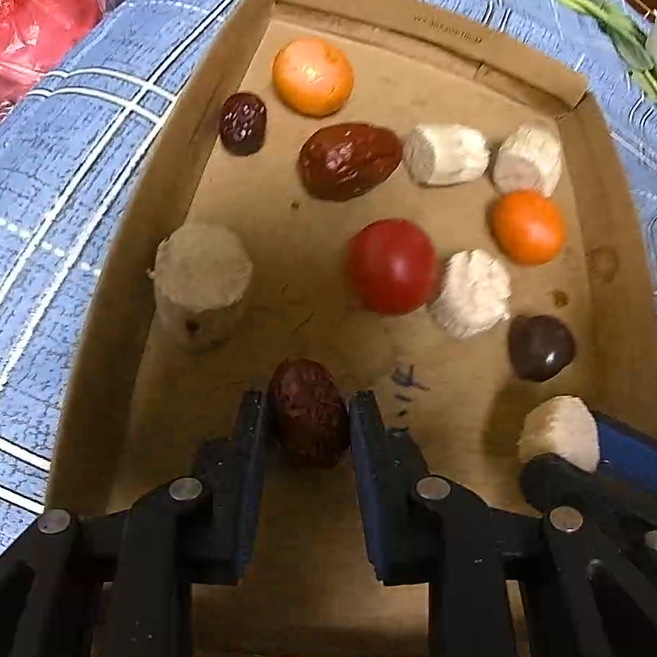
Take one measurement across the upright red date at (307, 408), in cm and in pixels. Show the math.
True size ≈ 3.1 cm
Edge pixels: (302, 358), (314, 466)
Size in pixels = √((314 − 302)² + (466 − 358)²) = 109 px
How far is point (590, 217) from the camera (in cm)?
20.2
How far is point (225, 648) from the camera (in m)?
0.098
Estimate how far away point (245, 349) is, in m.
0.140
